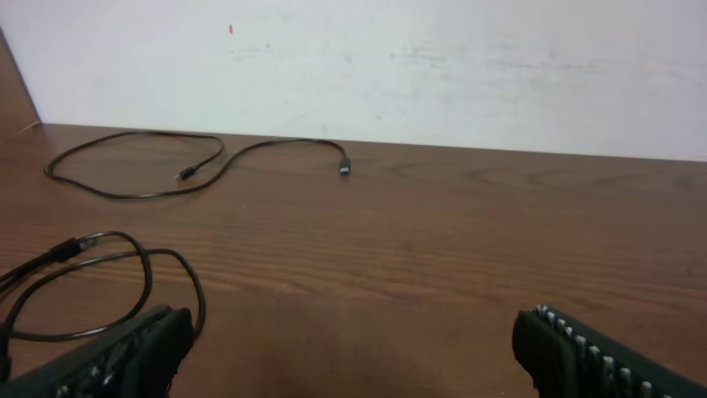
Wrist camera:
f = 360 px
### What's the range from the camera to the spot at (x=96, y=276)? A rough figure will do. Spell it out.
three hundred twenty-two millimetres

### Which one is closer up, the spot at (x=614, y=242) or the spot at (x=651, y=37)?
the spot at (x=614, y=242)

### Compute the norm of the vector from the spot at (x=614, y=242) to the spot at (x=583, y=42). A rough figure will do. Spell it out.
three hundred nine millimetres

### Could you estimate how far the spot at (x=583, y=42) is from the camera? A rough figure will do. Spell it out.
five hundred twenty-six millimetres

### Distance from the spot at (x=96, y=276) to the spot at (x=651, y=37)? A rough figure will do. Spell it out.
seven hundred sixty millimetres

